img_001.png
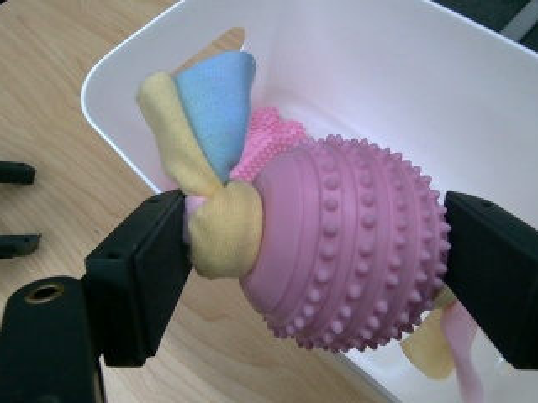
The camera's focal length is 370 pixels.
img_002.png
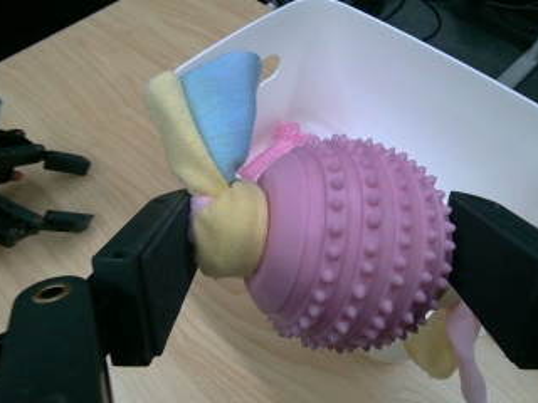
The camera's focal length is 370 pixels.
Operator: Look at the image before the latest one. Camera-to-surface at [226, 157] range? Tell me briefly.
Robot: Somewhere near 91mm.
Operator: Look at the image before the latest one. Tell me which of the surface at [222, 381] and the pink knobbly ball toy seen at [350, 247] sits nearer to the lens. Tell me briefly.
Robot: Looks like the pink knobbly ball toy seen at [350, 247].
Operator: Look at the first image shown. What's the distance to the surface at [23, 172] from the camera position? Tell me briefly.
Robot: Estimated at 334mm.
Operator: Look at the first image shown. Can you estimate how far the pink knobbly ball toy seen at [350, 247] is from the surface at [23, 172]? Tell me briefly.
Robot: They're about 350mm apart.
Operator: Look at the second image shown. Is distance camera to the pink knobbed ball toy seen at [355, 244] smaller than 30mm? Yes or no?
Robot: no
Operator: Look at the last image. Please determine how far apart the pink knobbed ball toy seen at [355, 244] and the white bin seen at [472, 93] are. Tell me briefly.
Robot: Somewhere around 249mm.
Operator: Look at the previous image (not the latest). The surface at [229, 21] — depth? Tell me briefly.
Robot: 252mm or so.
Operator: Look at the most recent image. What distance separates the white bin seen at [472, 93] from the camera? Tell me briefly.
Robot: 265mm from the camera.
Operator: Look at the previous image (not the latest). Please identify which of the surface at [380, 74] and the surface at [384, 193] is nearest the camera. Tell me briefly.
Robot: The nearer one is the surface at [384, 193].
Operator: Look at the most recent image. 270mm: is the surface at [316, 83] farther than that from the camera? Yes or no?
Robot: yes
